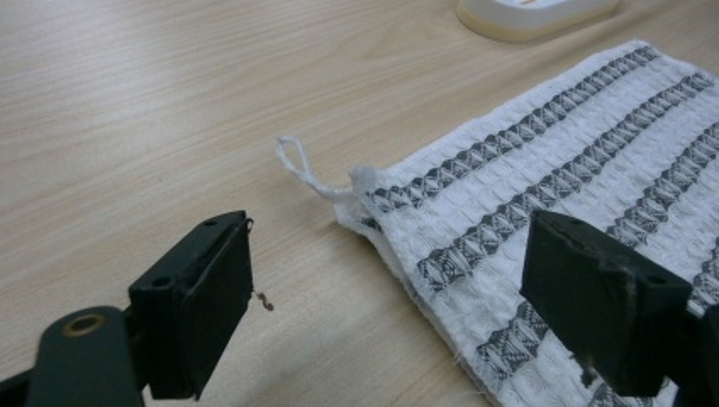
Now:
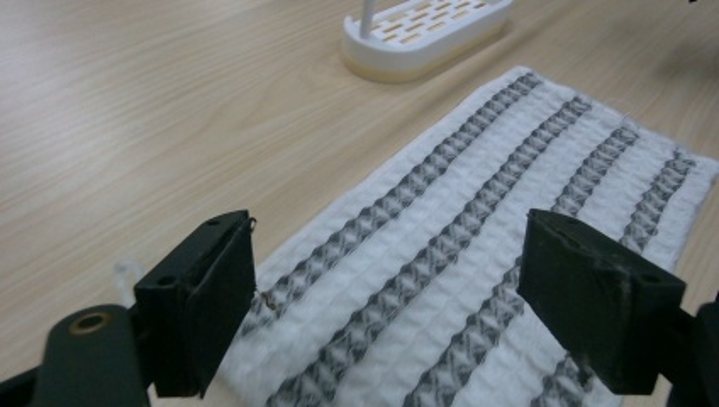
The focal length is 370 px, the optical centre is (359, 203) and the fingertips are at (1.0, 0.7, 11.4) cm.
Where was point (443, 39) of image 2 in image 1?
[563, 4]
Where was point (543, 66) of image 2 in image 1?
[662, 44]
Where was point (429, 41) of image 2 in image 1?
[549, 3]
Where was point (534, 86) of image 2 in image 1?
[653, 59]
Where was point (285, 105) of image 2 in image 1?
[406, 46]
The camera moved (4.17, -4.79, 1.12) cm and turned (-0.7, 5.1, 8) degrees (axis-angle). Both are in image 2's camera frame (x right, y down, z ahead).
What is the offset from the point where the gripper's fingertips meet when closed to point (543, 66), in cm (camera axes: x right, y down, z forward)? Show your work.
Match in image 1: (662, 44)
Lens distortion: small
With the camera's turn undone = (662, 44) rotated by (0.7, -5.1, -8) degrees = (589, 12)
Disparity in y = 12 - 66 = -54 px
Pixels from centre = 12 - 203 = -191 px
Depth = (focal length * move down - pixels from centre * move ahead) / disparity = (370 * (-4.79) - (-191) * 1.12) / (-54) = (-1772.3 - (-213.92)) / (-54) = -1558.38 / (-54) = 28.9 cm
Right of the camera ~ 14.5 cm
Down from the camera ~ -10.8 cm
From the fingertips = (right, down, depth) - fingertips = (14.5, -10.8, 28.9) - (1.0, 0.7, 11.4) = (13.5, -11.5, 17.5) cm
Would closing now pinch that exact spot? no
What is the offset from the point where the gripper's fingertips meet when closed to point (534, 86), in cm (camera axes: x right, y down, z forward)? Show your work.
Match in image 1: (653, 59)
Lens distortion: small
With the camera's turn undone = (653, 59) rotated by (0.7, -5.1, -8) degrees = (583, 27)
Disparity in y = 27 - 86 = -59 px
Pixels from centre = 27 - 203 = -176 px
Depth = (focal length * move down - pixels from centre * move ahead) / disparity = (370 * (-4.79) - (-176) * 1.12) / (-59) = (-1772.3 - (-197.12)) / (-59) = -1575.18 / (-59) = 26.7 cm
Right of the camera = (x - centre x) * depth / focal length = (534 - 359) * 26.7 / 370 = 12.6 cm
Down from the camera = (y - centre y) * depth / focal length = (86 - 203) * 26.7 / 370 = -8.4 cm
From the fingertips = (right, down, depth) - fingertips = (12.6, -8.4, 26.7) - (1.0, 0.7, 11.4) = (11.6, -9.1, 15.3) cm
Would closing now pinch that exact spot? no
